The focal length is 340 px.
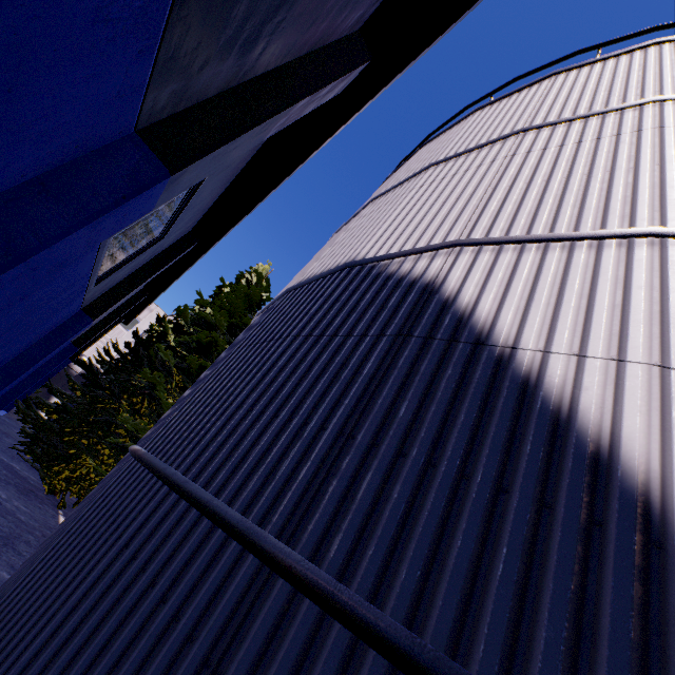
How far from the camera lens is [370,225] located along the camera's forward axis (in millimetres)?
5527

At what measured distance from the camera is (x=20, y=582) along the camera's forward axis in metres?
3.18

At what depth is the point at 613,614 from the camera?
48.7 inches

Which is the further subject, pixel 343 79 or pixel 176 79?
pixel 343 79

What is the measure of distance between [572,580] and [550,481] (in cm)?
40

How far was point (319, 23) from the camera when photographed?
14.9 ft

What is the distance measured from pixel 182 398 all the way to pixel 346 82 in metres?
6.51

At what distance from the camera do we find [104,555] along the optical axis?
2547mm

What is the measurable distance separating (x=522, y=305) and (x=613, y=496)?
1.40m

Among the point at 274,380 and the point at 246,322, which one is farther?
the point at 246,322

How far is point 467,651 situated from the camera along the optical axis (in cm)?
130

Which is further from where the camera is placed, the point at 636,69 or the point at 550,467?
the point at 636,69

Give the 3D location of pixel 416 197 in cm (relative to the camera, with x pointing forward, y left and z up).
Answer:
(521, -121, 216)

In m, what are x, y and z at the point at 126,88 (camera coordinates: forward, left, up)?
(2.78, 1.74, 2.06)

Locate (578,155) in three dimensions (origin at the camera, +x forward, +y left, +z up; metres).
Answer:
(3.89, -2.78, 2.10)

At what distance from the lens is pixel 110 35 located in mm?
2195

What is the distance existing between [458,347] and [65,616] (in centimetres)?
324

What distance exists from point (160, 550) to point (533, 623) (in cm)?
222

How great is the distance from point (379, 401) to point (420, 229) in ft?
8.82

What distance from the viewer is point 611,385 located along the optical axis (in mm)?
1844

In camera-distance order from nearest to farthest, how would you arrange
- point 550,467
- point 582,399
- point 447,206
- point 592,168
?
point 550,467, point 582,399, point 592,168, point 447,206

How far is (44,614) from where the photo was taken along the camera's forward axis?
7.98 ft

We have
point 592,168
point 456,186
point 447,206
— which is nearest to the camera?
point 592,168
